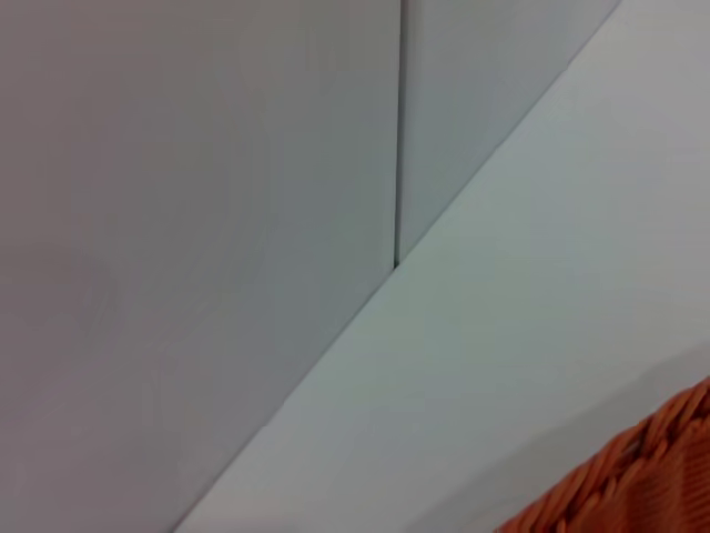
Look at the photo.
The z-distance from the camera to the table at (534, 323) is 14.5 inches.
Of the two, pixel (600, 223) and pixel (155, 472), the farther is pixel (600, 223).
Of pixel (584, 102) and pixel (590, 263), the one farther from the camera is pixel (584, 102).
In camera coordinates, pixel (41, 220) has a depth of 6.4 inches.
